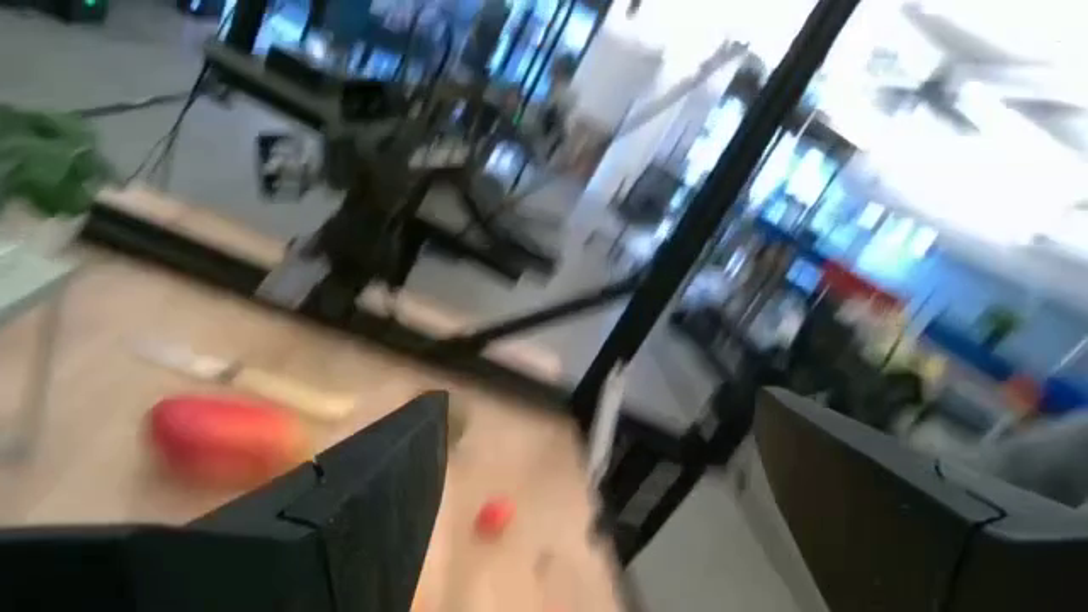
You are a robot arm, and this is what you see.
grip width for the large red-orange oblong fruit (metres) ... 0.07
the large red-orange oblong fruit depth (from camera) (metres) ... 0.40
